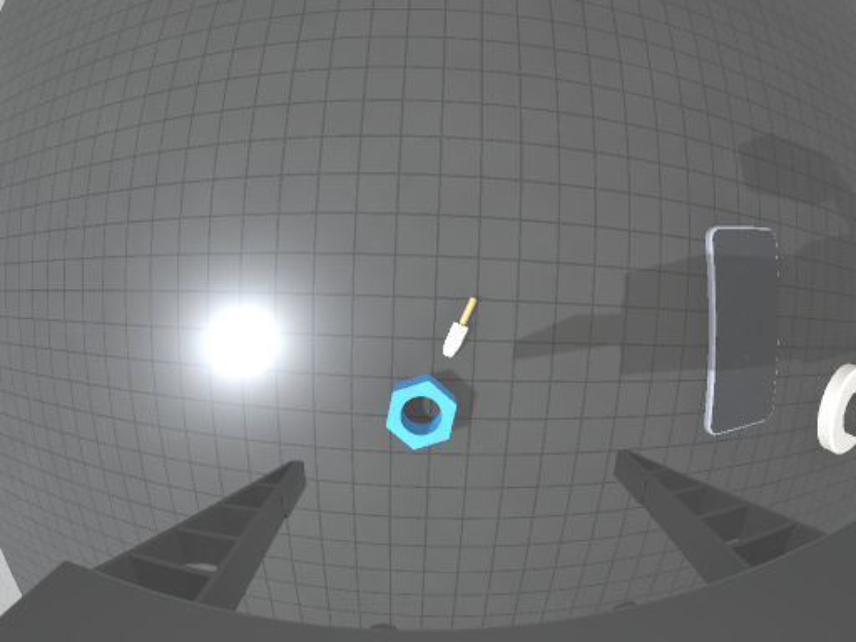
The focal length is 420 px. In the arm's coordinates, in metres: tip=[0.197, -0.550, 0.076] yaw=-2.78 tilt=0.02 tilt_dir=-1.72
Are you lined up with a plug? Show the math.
Plug: at (458, 331)
Where the gripper would land: (445, 378)
Error right in the image: about 0.008 m
Error up in the image: about 0.031 m
Image right, in the arm's axes = (cos(yaw), sin(yaw)) = (cos(-2.78), sin(-2.78)) = (-0.935, -0.354)
Image up, in the arm's axes = (-sin(yaw), cos(yaw)) = (0.354, -0.935)
Move = error right * image right + error up * image up = 0.008 * (-0.935, -0.354) + 0.031 * (0.354, -0.935) = (0.003, -0.032) m
Target = tip + move = (0.197, -0.550) + (0.003, -0.032) = (0.200, -0.582) m
Length of the move = sqrt(0.003^2 + (-0.032)^2) = 0.032 m
Lined up (within 0.02 m)? 0.032 >= 0.02, so no
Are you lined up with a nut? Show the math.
Nut: at (425, 430)
Where the gripper would land: (445, 378)
Error right in the image: about -0.013 m
Error up in the image: about -0.029 m
Image right, in the arm's axes = (cos(yaw), sin(yaw)) = (cos(-2.78), sin(-2.78)) = (-0.935, -0.354)
Image up, in the arm's axes = (-sin(yaw), cos(yaw)) = (0.354, -0.935)
Move = error right * image right + error up * image up = -0.013 * (-0.935, -0.354) + (-0.029) * (0.354, -0.935) = (0.002, 0.032) m
Target = tip + move = (0.197, -0.550) + (0.002, 0.032) = (0.199, -0.518) m
Length of the move = sqrt(0.002^2 + 0.032^2) = 0.032 m
Lined up (within 0.02 m)? 0.032 >= 0.02, so no
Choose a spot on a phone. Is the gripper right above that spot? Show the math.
Phone: at (741, 326)
Where the gripper would land: (445, 378)
Error right in the image: about 0.225 m
Error up in the image: about 0.028 m
Image right, in the arm's axes = (cos(yaw), sin(yaw)) = (cos(-2.78), sin(-2.78)) = (-0.935, -0.354)
Image up, in the arm's axes = (-sin(yaw), cos(yaw)) = (0.354, -0.935)
Move = error right * image right + error up * image up = 0.225 * (-0.935, -0.354) + 0.028 * (0.354, -0.935) = (-0.200, -0.106) m
Target = tip + move = (0.197, -0.550) + (-0.200, -0.106) = (-0.003, -0.656) m
Length of the move = sqrt((-0.200)^2 + (-0.106)^2) = 0.226 m
Lined up (within 0.02 m)? 0.226 >= 0.02, so no
